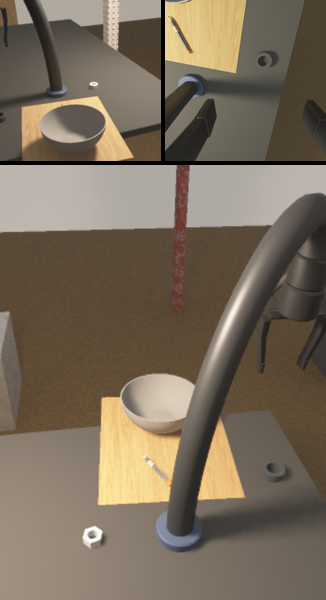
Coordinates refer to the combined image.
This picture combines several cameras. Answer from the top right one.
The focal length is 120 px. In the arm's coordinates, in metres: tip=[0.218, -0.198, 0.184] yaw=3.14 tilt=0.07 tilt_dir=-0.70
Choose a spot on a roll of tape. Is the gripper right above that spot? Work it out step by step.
Roll of tape: pixel (265, 65)
Spot straight below the gripper: (257, 51)
Gap right in the picture ~ 0.027 m
Gap up in the picture ~ -0.039 m
Picture right, in the arm's axes = (cos(yaw), sin(yaw)) = (cos(3.14), sin(3.14)) = (-1.000, 0.002)
Picture up, in the arm's axes = (-sin(yaw), cos(yaw)) = (-0.002, -1.000)
Move = gap right * picture right + gap up * picture up = 0.027 * (-1.000, 0.002) + (-0.039) * (-0.002, -1.000) = (-0.027, 0.039) m
Goal = tip + move = (0.218, -0.198) + (-0.027, 0.039) = (0.191, -0.159) m
Length of the move = sqrt((-0.027)**2 + 0.039**2) = 0.047 m
Lined up (within 0.02 m)? 0.047 >= 0.02, so no
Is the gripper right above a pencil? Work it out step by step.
Pencil: pixel (179, 35)
Spot straight below the gripper: (257, 51)
Gap right in the picture ~ -0.228 m
Gap up in the picture ~ 0.046 m
Picture right, in the arm's axes = (cos(yaw), sin(yaw)) = (cos(3.14), sin(3.14)) = (-1.000, 0.002)
Picture up, in the arm's axes = (-sin(yaw), cos(yaw)) = (-0.002, -1.000)
Move = gap right * picture right + gap up * picture up = -0.228 * (-1.000, 0.002) + 0.046 * (-0.002, -1.000) = (0.228, -0.046) m
Goal = tip + move = (0.218, -0.198) + (0.228, -0.046) = (0.446, -0.244) m
Length of the move = sqrt(0.228**2 + (-0.046)**2) = 0.233 m
Lined up (within 0.02 m)? 0.233 >= 0.02, so no
